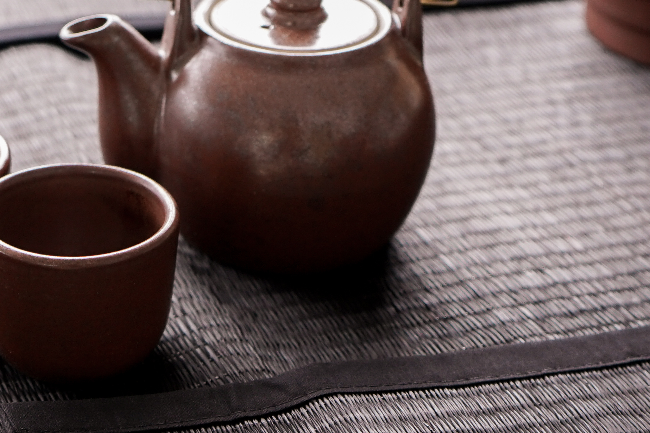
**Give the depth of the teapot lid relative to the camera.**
24.3 inches

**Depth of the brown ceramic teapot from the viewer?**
23.9 inches

